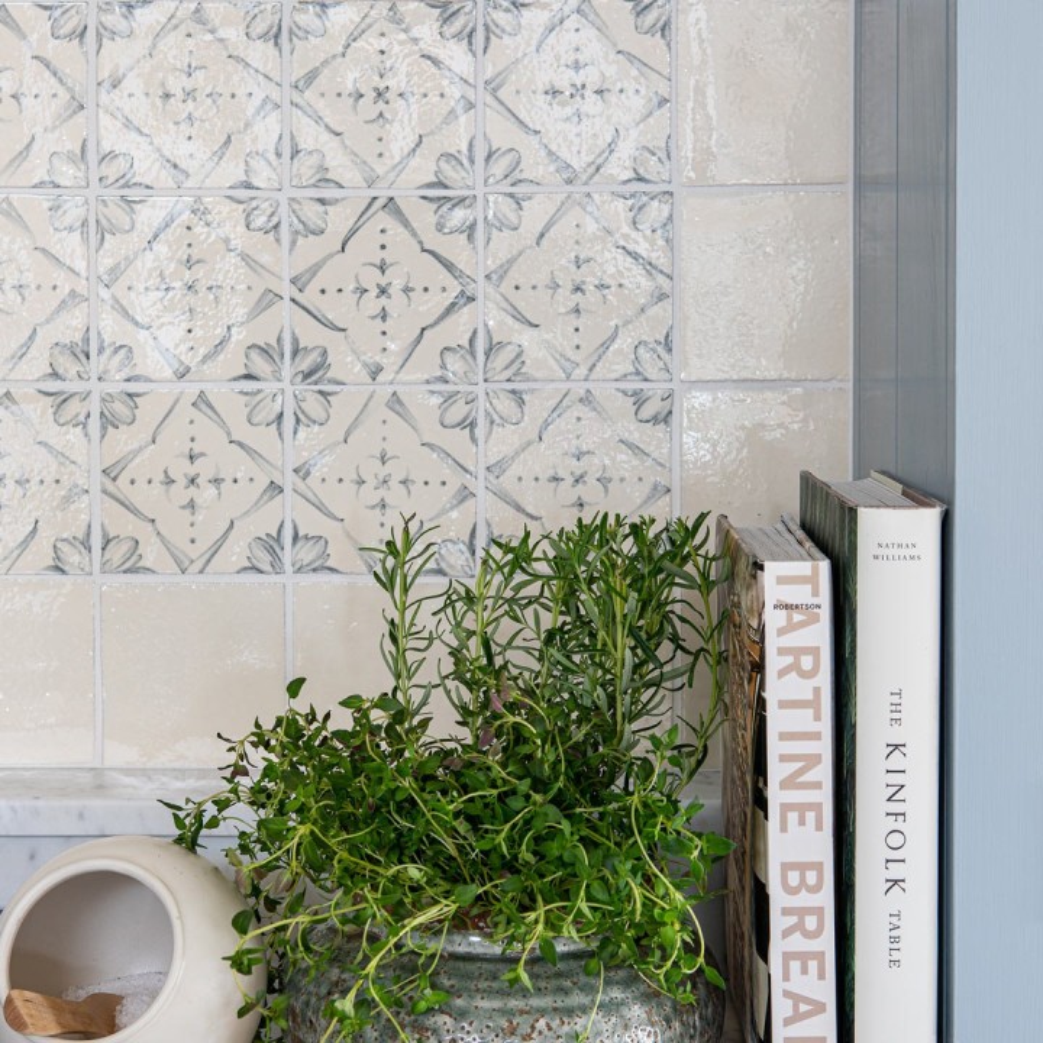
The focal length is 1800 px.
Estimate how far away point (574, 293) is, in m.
0.961
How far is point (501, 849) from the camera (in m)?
0.762
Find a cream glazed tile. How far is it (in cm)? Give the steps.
Pixel: (765, 286)
Opposite edges: (761, 378), (769, 193)
Size in pixels = sqrt((769 - 761)^2 + (378 - 193)^2) = 185 px
Real size ≈ 9.9 cm
Distance = focal length * real size / size in pixels = 1800 * 9.9 / 185 = 96.3 cm
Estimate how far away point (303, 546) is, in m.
0.973
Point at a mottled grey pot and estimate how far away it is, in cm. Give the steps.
Pixel: (517, 1004)
Opposite edges: (291, 1000), (722, 1008)
Size in pixels = sqrt((722 - 291)^2 + (1008 - 1000)^2) = 431 px
Real size ≈ 18.1 cm
Distance = focal length * real size / size in pixels = 1800 * 18.1 / 431 = 75.6 cm
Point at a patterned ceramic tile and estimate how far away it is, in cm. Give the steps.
Pixel: (584, 284)
Opposite edges: (542, 378), (626, 193)
Size in pixels = sqrt((626 - 542)^2 + (378 - 193)^2) = 203 px
Real size ≈ 10.9 cm
Distance = focal length * real size / size in pixels = 1800 * 10.9 / 203 = 96.7 cm
